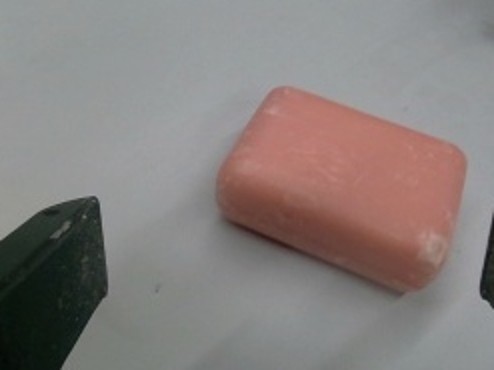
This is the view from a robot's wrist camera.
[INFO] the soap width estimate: 7.4 centimetres
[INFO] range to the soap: 13.8 centimetres
